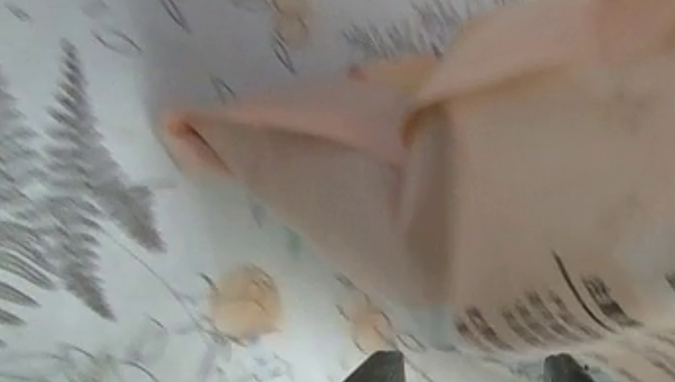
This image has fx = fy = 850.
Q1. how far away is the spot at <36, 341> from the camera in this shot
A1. ~7.5 in.

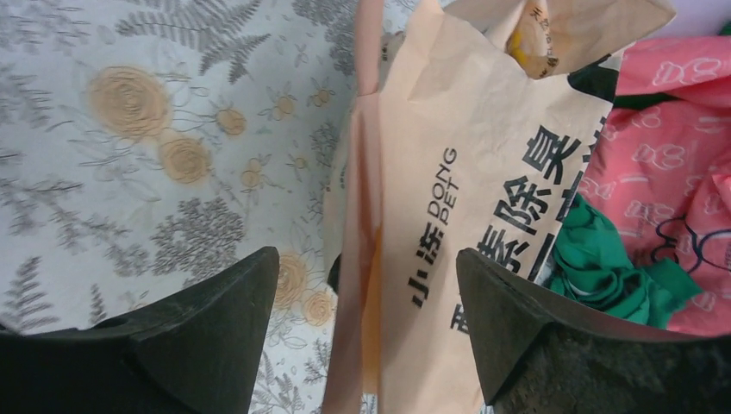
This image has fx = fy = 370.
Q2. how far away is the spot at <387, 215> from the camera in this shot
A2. ~5.3 in.

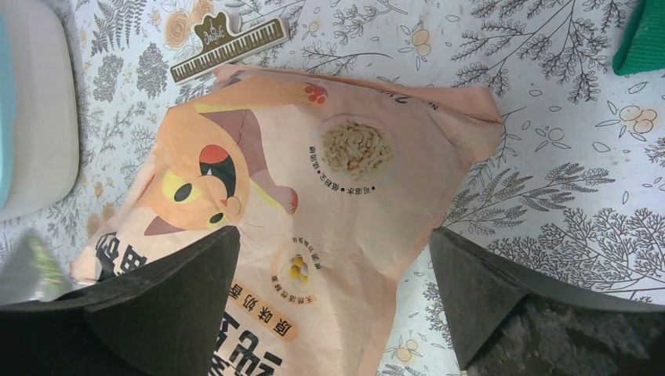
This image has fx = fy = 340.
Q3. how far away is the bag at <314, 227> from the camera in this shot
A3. ~7.2 in.

